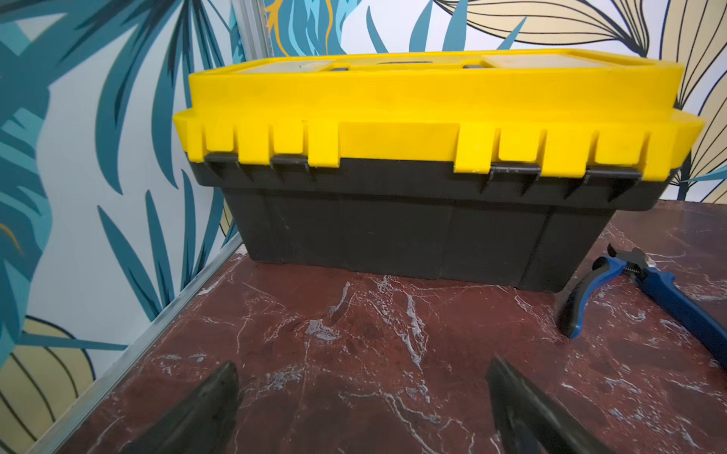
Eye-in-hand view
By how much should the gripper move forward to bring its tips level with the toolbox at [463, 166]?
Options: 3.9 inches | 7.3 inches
3.9 inches
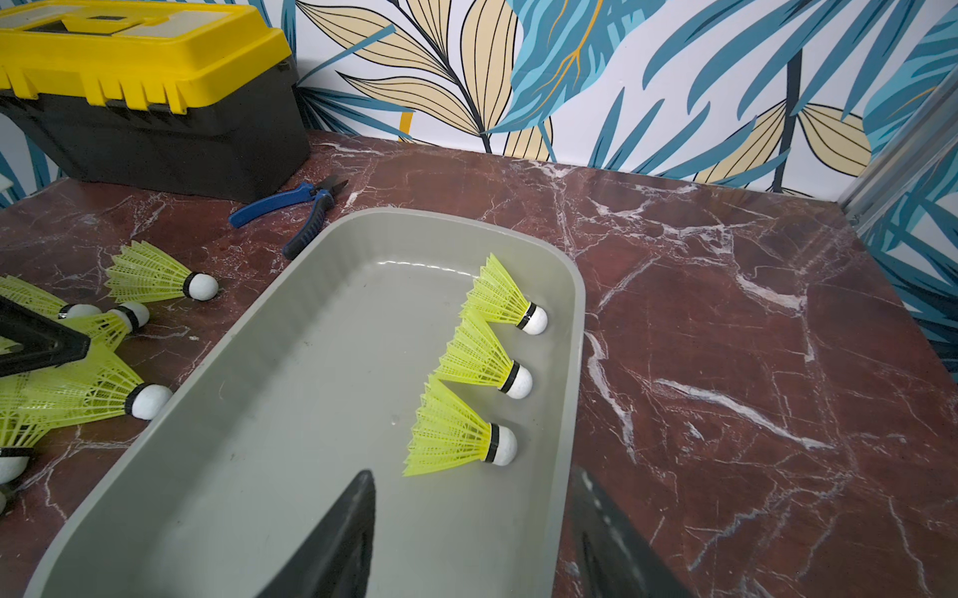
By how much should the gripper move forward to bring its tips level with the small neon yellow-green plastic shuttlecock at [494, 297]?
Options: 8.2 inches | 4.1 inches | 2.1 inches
8.2 inches
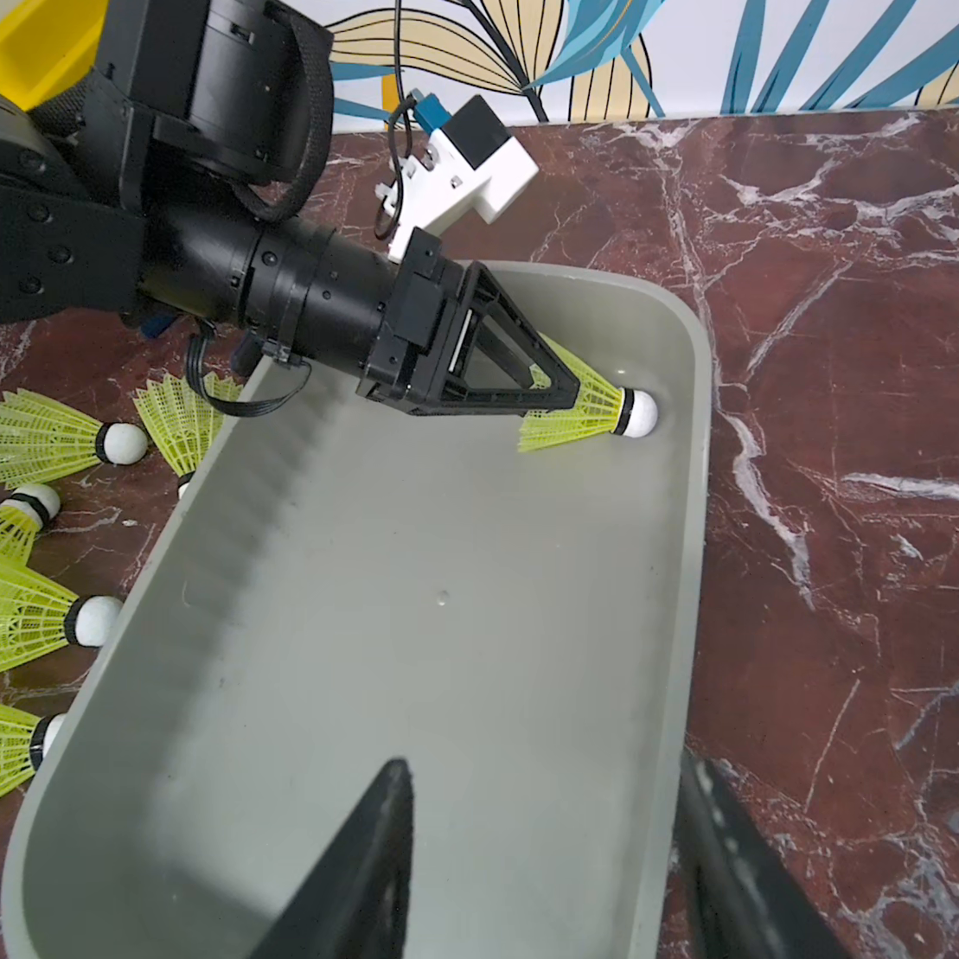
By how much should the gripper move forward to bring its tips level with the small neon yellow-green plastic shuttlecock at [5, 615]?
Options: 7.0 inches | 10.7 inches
7.0 inches
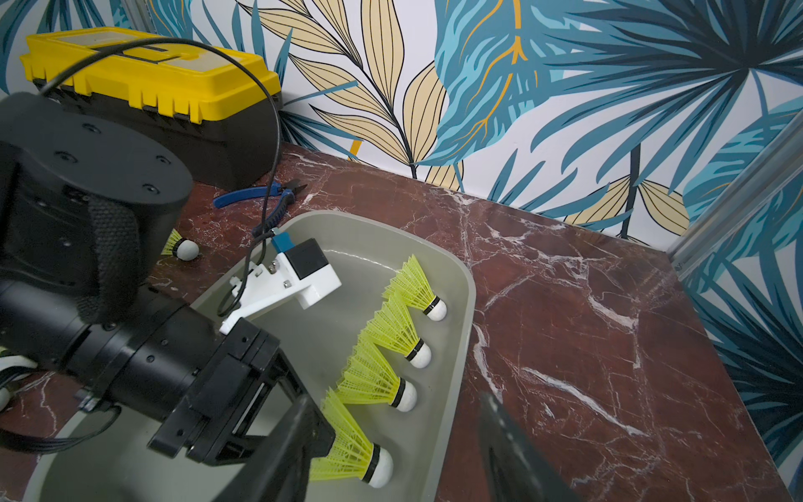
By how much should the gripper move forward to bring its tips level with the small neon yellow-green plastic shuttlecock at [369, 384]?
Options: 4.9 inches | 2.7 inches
4.9 inches
